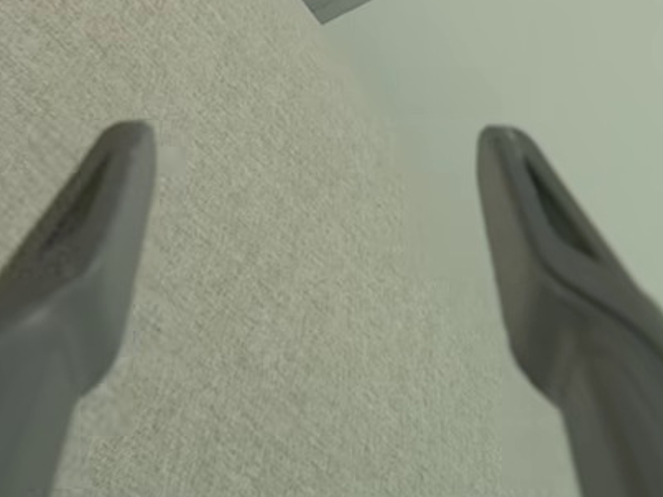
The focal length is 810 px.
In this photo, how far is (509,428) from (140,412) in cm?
27.2

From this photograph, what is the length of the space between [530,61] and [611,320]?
775mm

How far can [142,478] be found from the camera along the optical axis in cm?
22.2

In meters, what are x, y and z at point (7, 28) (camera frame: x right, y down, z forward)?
(-0.095, -0.064, 0.224)

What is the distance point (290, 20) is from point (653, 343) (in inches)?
14.13

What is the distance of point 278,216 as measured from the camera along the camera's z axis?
1.044ft

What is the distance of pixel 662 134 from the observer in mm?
864

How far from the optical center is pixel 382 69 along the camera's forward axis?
0.830m

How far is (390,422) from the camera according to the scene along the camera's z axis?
34.1 cm

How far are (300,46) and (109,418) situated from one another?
242 millimetres

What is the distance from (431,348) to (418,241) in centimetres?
6.7

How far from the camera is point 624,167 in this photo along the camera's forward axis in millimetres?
898

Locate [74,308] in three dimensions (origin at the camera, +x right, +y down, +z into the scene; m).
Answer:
(-0.025, 0.006, 0.078)

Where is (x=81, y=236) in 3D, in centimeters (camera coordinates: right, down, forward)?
(-2.6, -0.1, 8.3)

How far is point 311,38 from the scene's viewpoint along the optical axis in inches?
16.71

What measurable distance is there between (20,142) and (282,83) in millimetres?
170

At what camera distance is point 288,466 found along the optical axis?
10.84 inches

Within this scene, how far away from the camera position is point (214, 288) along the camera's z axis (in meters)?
0.269
